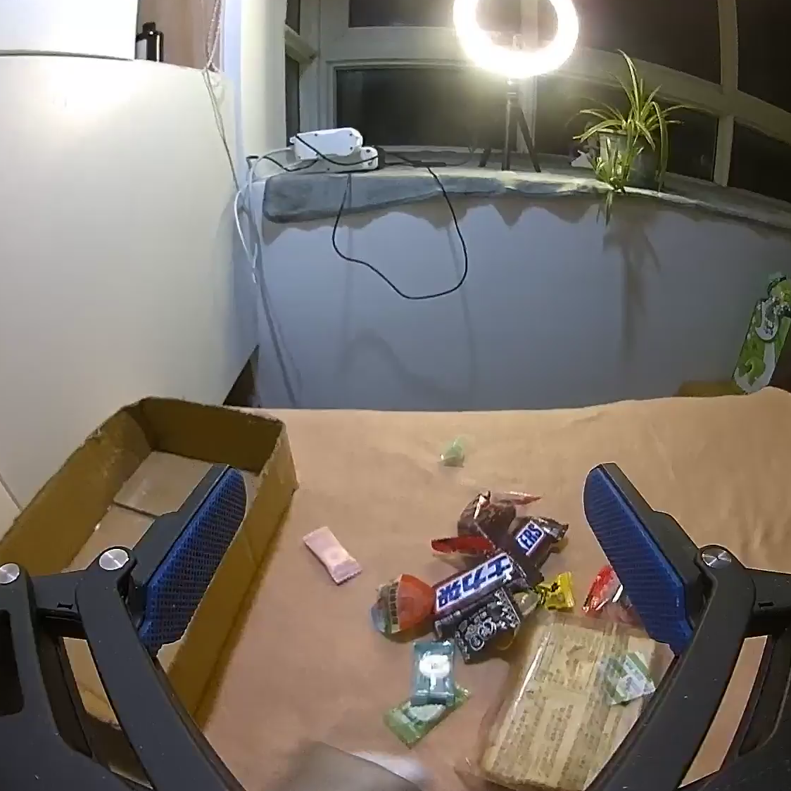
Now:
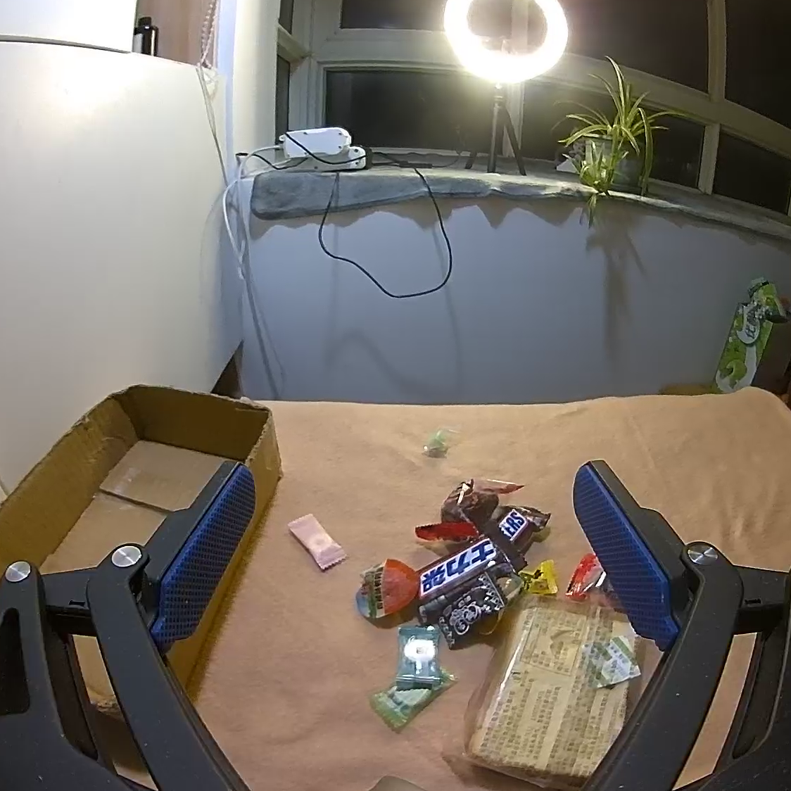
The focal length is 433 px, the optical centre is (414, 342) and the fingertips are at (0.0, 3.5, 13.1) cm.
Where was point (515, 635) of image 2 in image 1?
[530, 652]
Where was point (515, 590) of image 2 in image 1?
[531, 606]
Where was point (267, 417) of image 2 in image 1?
[281, 429]
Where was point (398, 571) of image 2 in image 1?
[413, 587]
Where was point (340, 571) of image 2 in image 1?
[355, 585]
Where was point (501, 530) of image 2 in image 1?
[518, 543]
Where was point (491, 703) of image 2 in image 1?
[505, 721]
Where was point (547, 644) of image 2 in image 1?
[562, 661]
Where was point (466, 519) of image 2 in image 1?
[483, 533]
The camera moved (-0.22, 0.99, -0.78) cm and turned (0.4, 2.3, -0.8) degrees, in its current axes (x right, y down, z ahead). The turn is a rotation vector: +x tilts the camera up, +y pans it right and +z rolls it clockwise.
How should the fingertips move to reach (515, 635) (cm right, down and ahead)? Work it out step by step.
Same point in image 1: (530, 652)
Lens distortion: too large to triangulate
Depth ≈ 19.5 cm
Right of the camera ≈ 5.6 cm
Down from the camera ≈ 16.2 cm
From the fingertips = (right, down, depth) − fingertips = (5.6, 16.2, 19.5) − (0.0, 3.5, 13.1) = (5.6, 12.7, 6.4) cm
Between the fingers? no
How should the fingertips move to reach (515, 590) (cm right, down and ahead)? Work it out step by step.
Same point in image 1: (531, 606)
Lens distortion: too large to triangulate
Depth ≈ 22.2 cm
Right of the camera ≈ 6.0 cm
Down from the camera ≈ 14.7 cm
From the fingertips = (right, down, depth) − fingertips = (6.0, 14.7, 22.2) − (0.0, 3.5, 13.1) = (6.0, 11.2, 9.1) cm
Between the fingers? no
